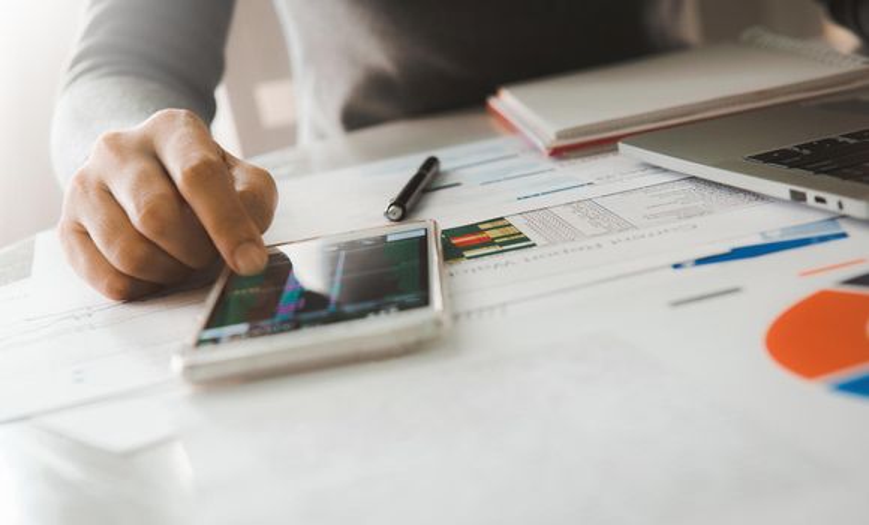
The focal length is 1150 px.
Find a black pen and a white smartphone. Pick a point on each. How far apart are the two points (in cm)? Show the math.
Black pen: at (412, 191), depth ≈ 73.8 cm
White smartphone: at (321, 305), depth ≈ 56.8 cm
Gap across the image ≈ 7.9 cm
Depth gap = 73.8 - 56.8 = 17.0 cm
Straight-line distance = √(gap across the image² + depth gap²) = √(7.9² + 17.0²) = 18.7 cm
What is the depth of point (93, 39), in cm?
95.2
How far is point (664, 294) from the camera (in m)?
0.557
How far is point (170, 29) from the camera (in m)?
1.003
